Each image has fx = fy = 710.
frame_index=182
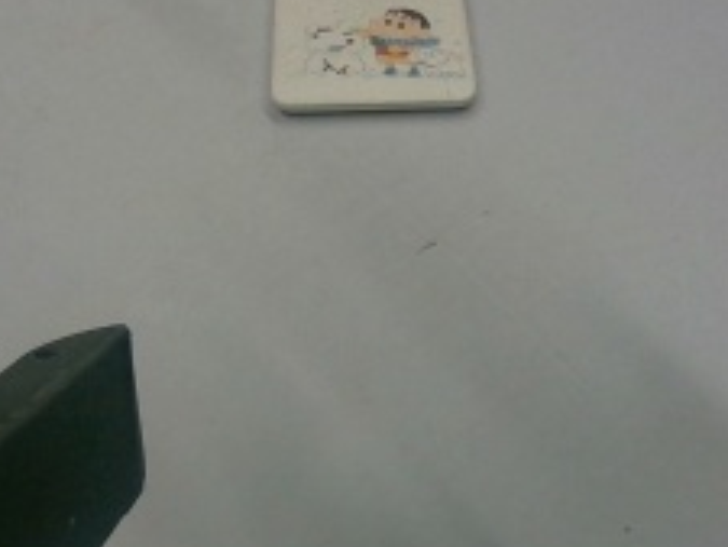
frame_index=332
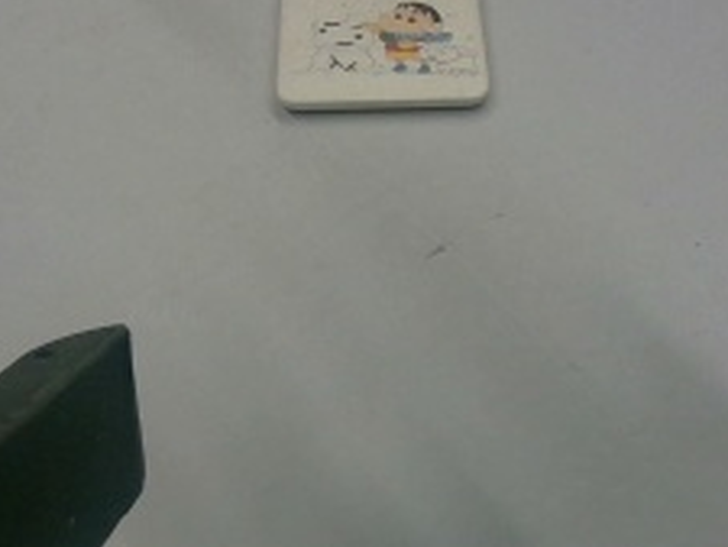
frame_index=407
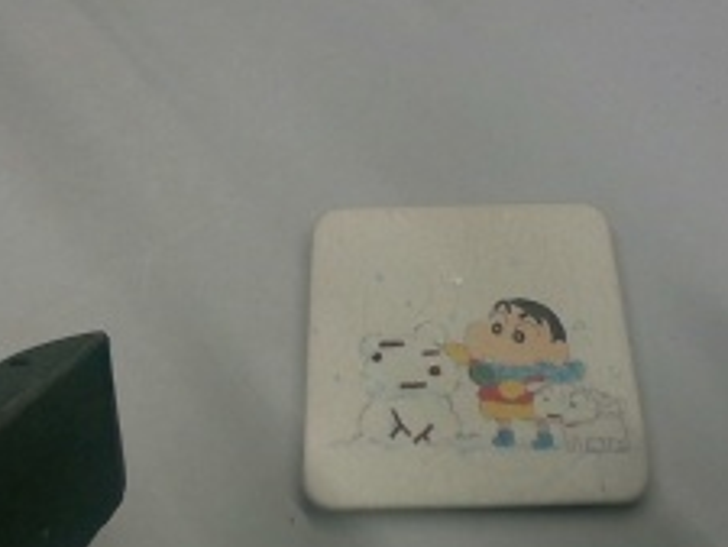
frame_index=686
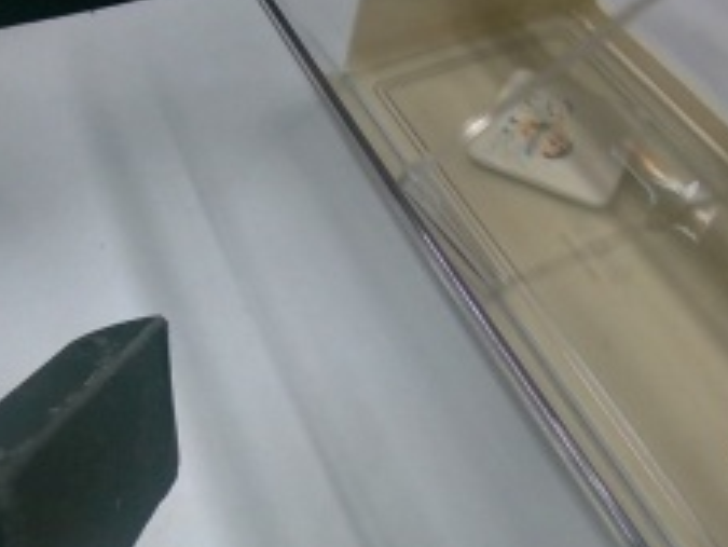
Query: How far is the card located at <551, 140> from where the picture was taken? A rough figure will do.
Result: 282 mm
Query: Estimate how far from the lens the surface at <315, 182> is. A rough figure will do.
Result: 276 mm
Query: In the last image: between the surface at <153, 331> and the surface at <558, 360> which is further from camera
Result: the surface at <558, 360>
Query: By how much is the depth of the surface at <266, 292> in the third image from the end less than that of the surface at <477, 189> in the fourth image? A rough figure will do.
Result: 97 mm
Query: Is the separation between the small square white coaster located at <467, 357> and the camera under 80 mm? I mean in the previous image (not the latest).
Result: no
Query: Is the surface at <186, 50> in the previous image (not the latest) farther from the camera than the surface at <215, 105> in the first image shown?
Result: no
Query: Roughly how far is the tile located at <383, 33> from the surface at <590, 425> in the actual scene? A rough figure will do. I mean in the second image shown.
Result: 121 mm
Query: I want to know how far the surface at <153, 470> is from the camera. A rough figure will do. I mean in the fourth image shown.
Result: 90 mm
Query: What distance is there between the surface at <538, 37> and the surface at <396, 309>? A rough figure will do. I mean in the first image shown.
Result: 103 mm
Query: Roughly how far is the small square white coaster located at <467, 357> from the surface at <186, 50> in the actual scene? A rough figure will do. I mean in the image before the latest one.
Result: 100 mm
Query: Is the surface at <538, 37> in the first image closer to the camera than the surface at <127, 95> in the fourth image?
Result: yes
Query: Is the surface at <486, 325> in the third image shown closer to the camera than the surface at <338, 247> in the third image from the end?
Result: yes
